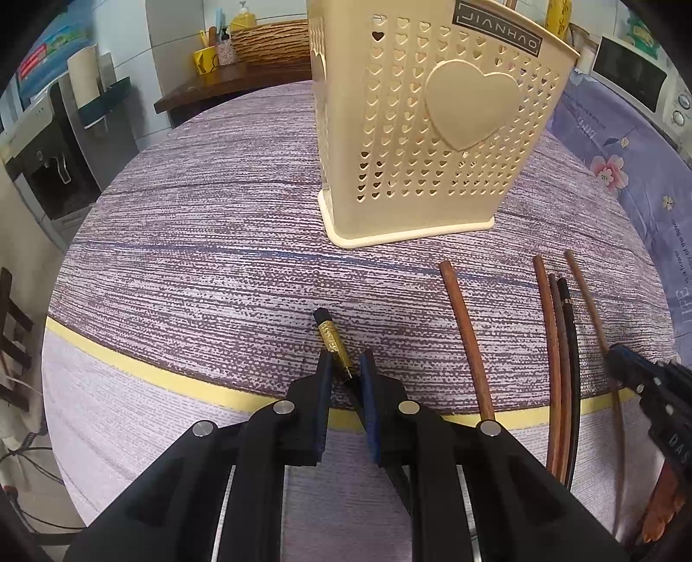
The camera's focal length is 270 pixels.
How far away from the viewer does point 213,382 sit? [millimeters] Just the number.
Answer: 120
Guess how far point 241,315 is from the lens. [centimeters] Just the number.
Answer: 14.0
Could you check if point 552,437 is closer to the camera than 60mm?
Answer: no
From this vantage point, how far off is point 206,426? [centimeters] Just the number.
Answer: 6.3
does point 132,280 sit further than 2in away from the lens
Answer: yes
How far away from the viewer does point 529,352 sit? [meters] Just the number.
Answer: 0.132
